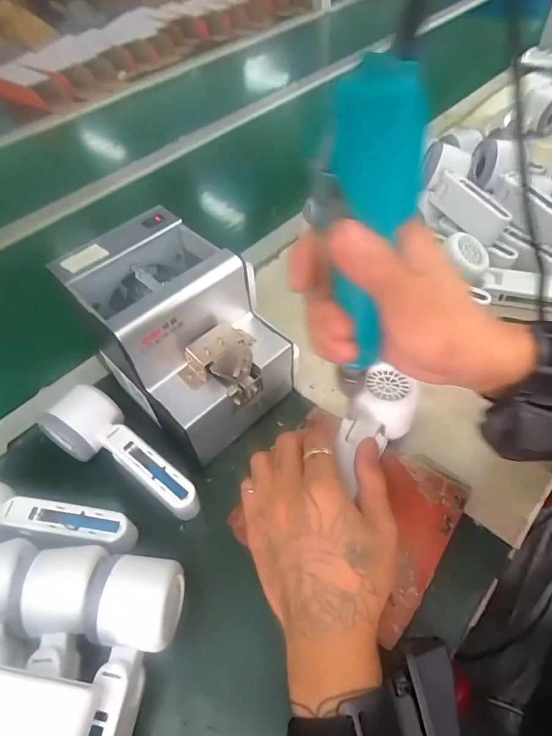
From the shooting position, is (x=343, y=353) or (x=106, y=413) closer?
(x=343, y=353)

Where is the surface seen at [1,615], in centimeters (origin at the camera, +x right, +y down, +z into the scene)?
(-19.3, 17.3, 29.6)

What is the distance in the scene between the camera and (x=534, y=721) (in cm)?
36.1

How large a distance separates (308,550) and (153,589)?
0.123 meters

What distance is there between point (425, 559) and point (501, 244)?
0.376 meters

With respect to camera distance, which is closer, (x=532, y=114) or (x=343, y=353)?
(x=343, y=353)

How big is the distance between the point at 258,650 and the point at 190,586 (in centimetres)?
7.1

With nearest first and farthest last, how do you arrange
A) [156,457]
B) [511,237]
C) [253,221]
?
[156,457] → [511,237] → [253,221]

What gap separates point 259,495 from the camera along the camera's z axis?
0.299 m

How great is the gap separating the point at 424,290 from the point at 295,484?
151 mm

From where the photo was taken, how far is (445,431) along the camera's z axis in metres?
0.388

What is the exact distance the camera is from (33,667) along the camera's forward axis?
271 mm

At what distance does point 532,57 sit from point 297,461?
1052mm

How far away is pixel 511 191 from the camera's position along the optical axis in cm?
48.8

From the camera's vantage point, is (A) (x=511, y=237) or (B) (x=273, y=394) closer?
(B) (x=273, y=394)

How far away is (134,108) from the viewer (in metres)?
1.127

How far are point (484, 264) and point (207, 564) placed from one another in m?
0.419

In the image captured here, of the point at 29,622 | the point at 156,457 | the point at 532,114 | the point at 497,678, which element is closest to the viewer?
the point at 29,622

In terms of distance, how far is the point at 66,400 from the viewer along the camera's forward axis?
381 millimetres

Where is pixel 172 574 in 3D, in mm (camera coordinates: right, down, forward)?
(-77, 152, 312)

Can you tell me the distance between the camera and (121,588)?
29.3 cm

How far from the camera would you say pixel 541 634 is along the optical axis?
0.408m

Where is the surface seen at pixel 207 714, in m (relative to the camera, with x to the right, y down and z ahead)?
(-0.047, 0.238, 0.290)
